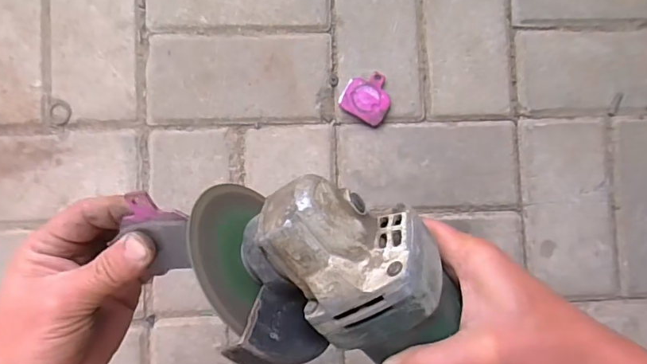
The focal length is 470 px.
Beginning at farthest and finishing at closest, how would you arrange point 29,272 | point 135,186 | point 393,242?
point 135,186, point 29,272, point 393,242

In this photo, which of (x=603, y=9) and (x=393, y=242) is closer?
(x=393, y=242)

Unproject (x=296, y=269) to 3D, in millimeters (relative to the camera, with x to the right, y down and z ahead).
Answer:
(-13, 43, 232)

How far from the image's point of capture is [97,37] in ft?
1.627

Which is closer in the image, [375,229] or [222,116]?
[375,229]

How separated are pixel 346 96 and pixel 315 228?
300 mm

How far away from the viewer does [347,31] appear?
20.23 inches

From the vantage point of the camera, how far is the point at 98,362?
0.280m

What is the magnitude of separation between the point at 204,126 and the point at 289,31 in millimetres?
135

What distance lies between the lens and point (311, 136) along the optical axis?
19.87 inches

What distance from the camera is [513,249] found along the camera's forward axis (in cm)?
50.6

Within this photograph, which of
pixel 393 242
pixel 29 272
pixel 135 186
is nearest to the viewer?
pixel 393 242

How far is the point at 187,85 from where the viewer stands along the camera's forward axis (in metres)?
0.494

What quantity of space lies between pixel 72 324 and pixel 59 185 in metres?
0.280

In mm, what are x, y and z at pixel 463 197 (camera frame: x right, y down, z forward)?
(151, 17, 511)

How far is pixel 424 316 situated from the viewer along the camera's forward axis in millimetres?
226

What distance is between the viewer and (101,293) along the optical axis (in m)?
0.255

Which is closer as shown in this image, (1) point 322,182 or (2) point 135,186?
(1) point 322,182

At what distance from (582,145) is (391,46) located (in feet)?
0.762

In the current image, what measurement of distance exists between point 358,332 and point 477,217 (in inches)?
12.29

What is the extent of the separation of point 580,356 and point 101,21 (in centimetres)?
51.3

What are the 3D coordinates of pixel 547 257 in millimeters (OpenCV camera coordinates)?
(238, 80, 505)

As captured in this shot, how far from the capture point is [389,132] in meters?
0.508
